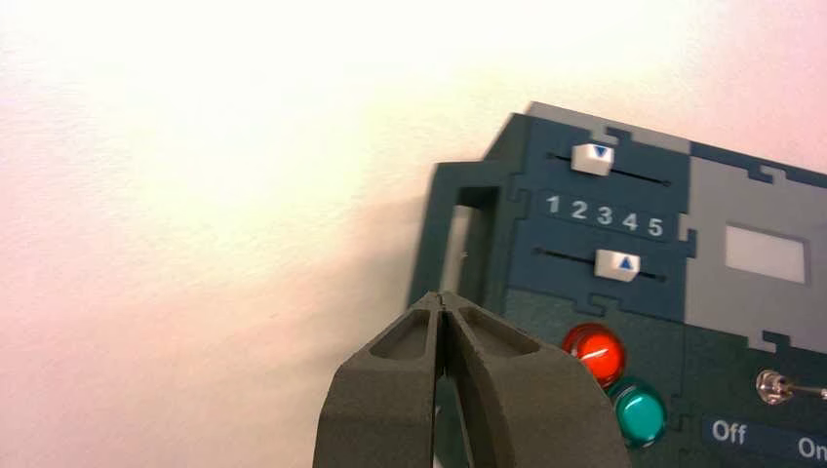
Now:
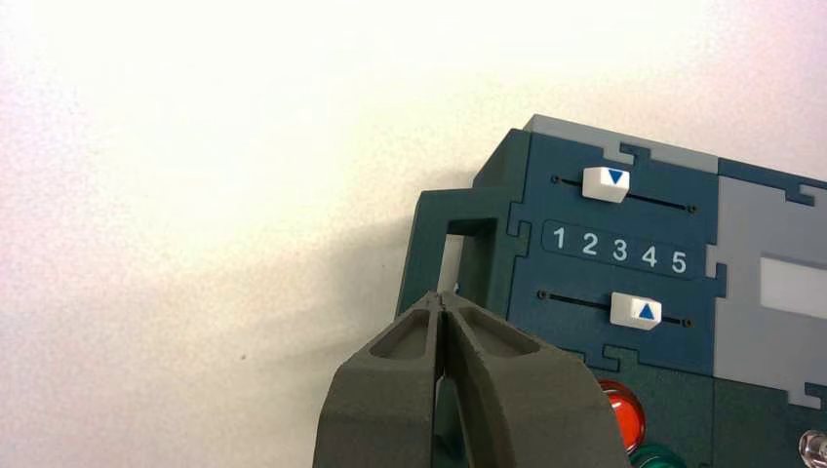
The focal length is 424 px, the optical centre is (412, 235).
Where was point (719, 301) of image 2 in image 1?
[689, 261]
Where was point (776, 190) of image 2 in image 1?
[740, 169]
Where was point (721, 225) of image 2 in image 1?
[692, 198]
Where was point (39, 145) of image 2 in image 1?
[97, 128]
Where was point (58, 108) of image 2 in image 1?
[113, 96]
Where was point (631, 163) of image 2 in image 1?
[615, 143]
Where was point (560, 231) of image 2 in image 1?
[553, 199]
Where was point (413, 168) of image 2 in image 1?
[425, 152]
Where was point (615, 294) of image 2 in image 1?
[600, 251]
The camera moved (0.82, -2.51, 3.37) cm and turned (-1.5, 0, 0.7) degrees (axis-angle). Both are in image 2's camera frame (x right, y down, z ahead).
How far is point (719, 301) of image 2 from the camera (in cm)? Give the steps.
Same point in image 1: (689, 261)
Lens distortion: small
Without the rotation = (689, 261) rotated by (1.5, 0, -0.7) degrees = (689, 246)
Shift in y = 246 - 301 = -55 px
Pixels from centre = 246 - 235 = 11 px
Depth = (focal length * move down - pixels from centre * move ahead) / shift = (424 * (-2.51) - 11 * 3.37) / (-55) = (-1064.24 - 37.07) / (-55) = -1101.31 / (-55) = 20.0 cm
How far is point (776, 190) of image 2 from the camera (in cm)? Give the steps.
Same point in image 1: (740, 169)
Lens distortion: small
Without the rotation = (740, 169) rotated by (1.5, 0, -0.7) degrees = (741, 154)
Shift in y = 154 - 190 = -36 px
Pixels from centre = 154 - 235 = -81 px
Depth = (focal length * move down - pixels from centre * move ahead) / shift = (424 * (-2.51) - (-81) * 3.37) / (-36) = (-1064.24 - (-272.97)) / (-36) = -791.27 / (-36) = 22.0 cm
